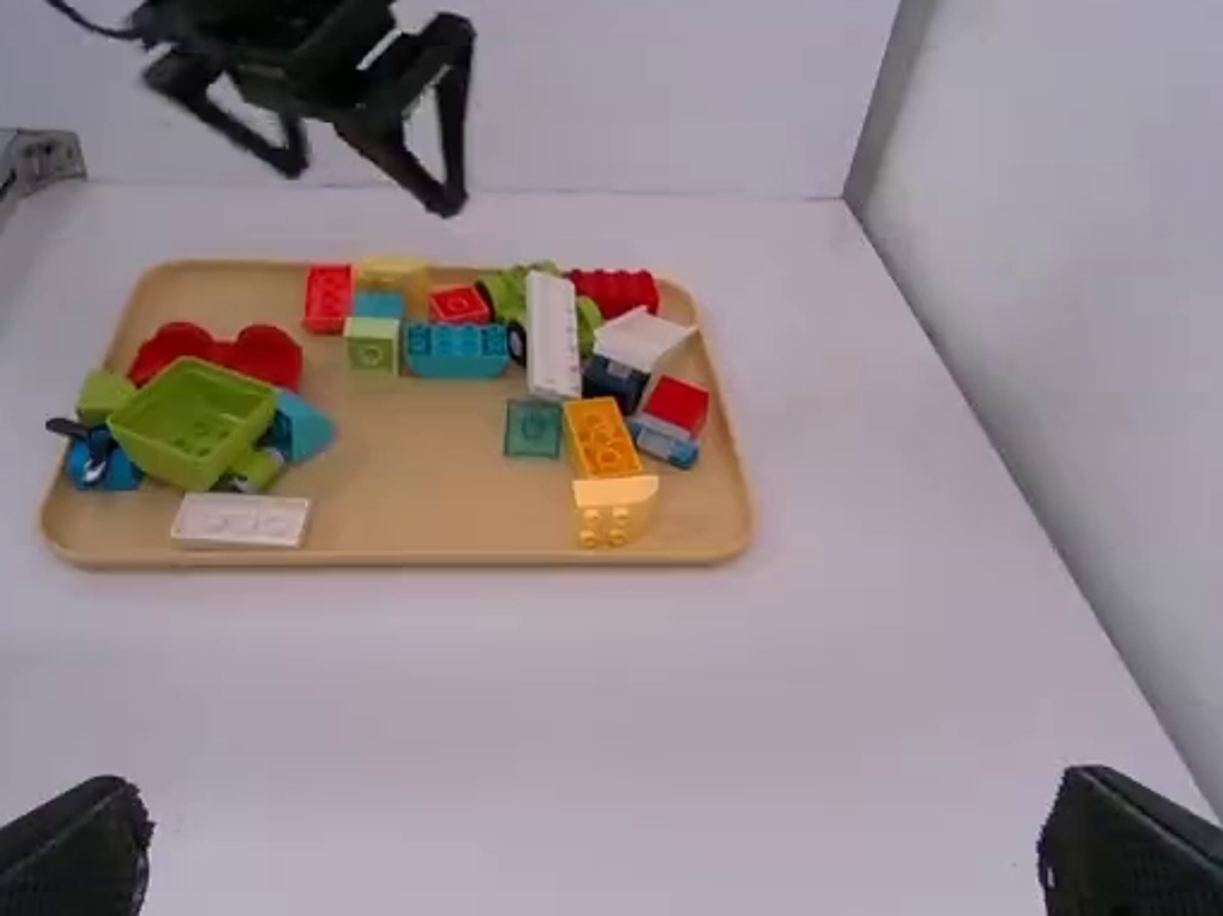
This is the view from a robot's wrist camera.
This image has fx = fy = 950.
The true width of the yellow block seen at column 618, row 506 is 0.04 meters.
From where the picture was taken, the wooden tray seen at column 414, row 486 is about 0.53 meters away.
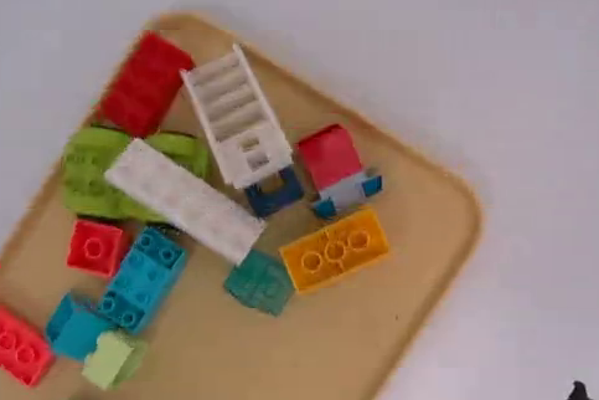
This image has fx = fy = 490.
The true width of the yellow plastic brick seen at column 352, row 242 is 0.03 meters.
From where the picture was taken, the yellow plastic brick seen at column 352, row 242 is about 0.30 meters away.
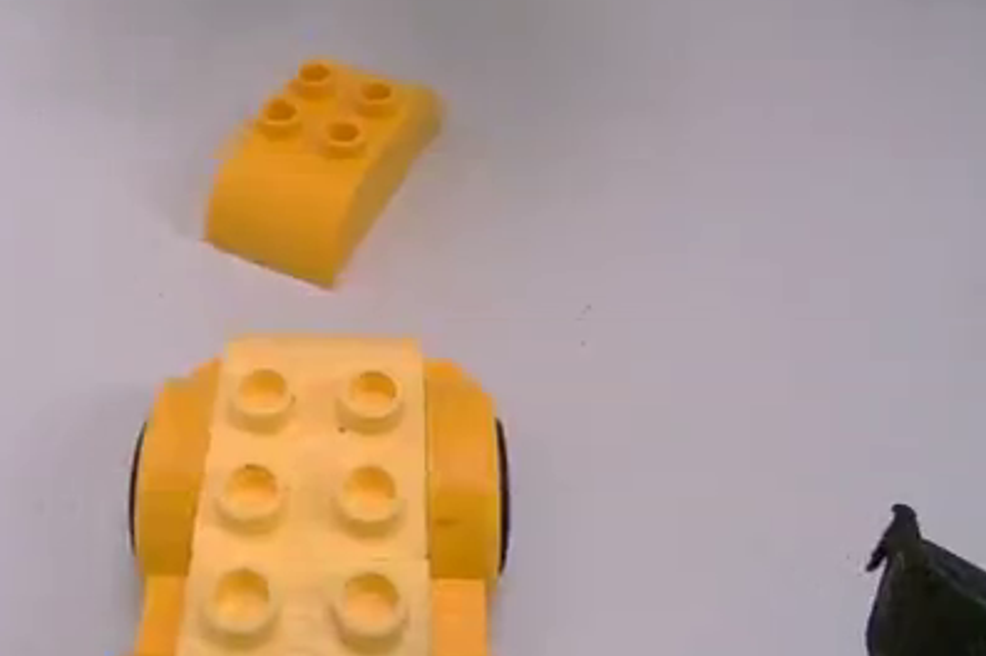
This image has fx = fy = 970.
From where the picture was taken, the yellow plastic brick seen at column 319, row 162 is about 0.21 meters away.
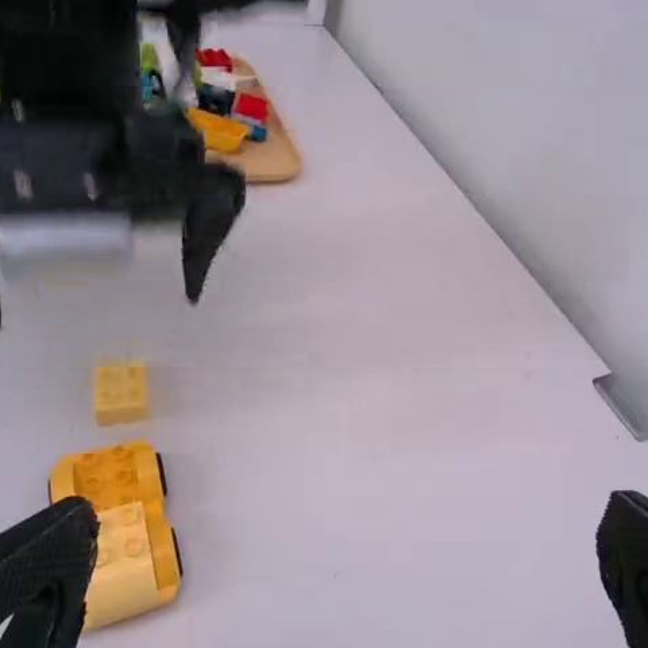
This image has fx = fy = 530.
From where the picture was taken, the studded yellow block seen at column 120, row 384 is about 0.35 meters away.
